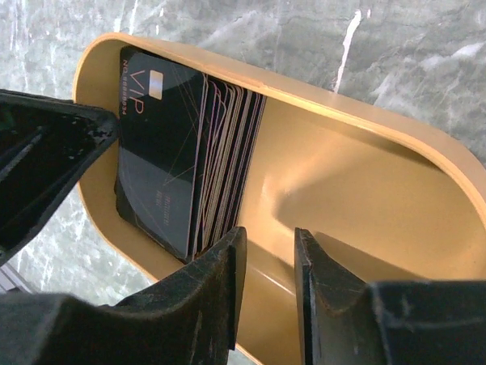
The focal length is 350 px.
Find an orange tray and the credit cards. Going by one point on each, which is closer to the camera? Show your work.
Orange tray: at (420, 142), depth ≈ 8.6 cm
Credit cards: at (177, 162), depth ≈ 15.2 cm
Depths: 8.6 < 15.2
Closer to the camera: orange tray
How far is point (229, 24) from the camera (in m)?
0.161
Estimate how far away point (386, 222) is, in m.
0.136
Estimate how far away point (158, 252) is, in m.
0.175
